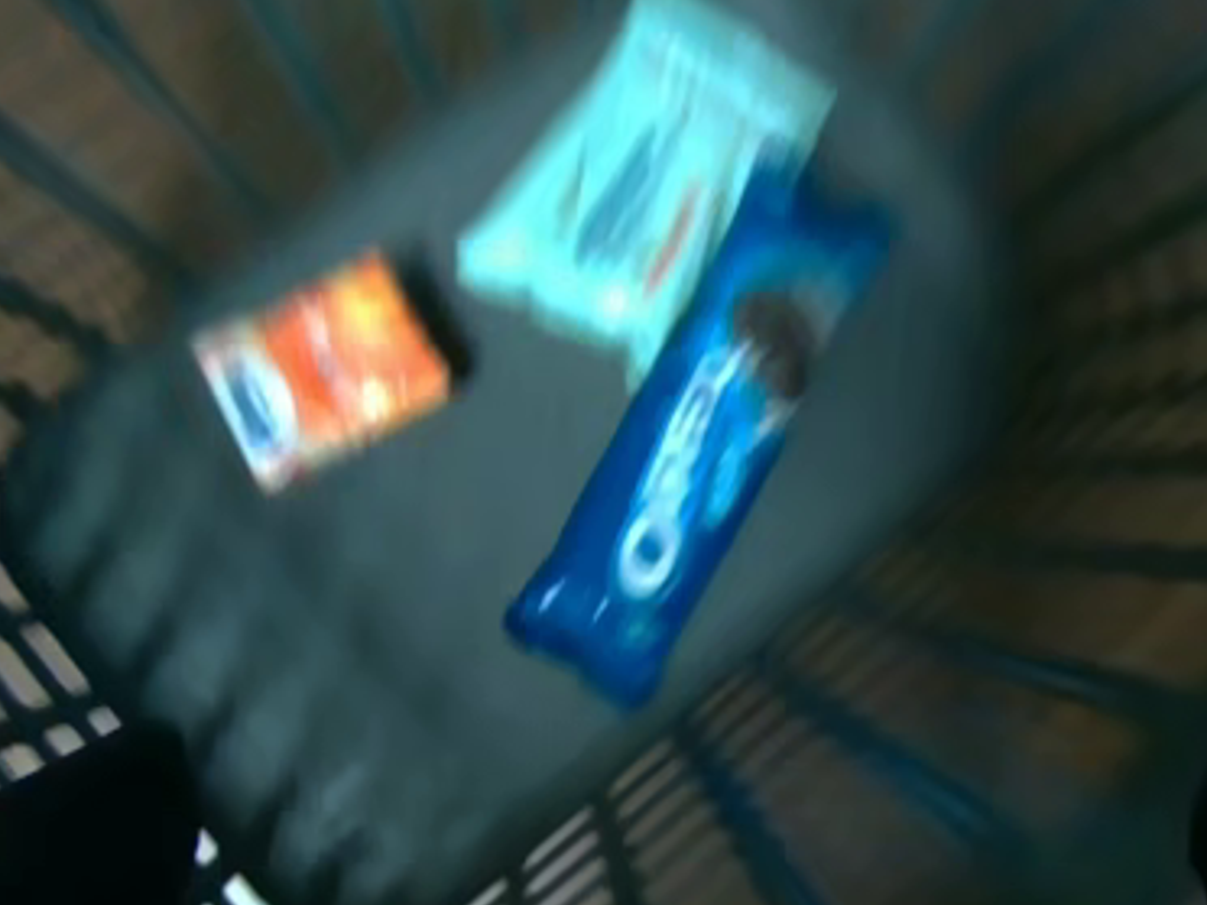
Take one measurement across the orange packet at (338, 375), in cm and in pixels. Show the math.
True size ≈ 5.6 cm
Endpoints: (299, 294), (370, 439)
Size in pixels = √((370 - 299)² + (439 - 294)²) = 161 px
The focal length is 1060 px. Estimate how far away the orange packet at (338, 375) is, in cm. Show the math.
Depth = focal length · true size / size in pixels = 1060 · 5.6 / 161 = 36.9 cm
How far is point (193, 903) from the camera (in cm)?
31.7
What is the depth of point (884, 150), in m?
0.42
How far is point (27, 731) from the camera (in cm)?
30.6
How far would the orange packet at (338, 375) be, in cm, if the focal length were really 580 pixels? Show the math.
Depth = focal length · true size / size in pixels = 580 · 5.6 / 161 = 20.2 cm
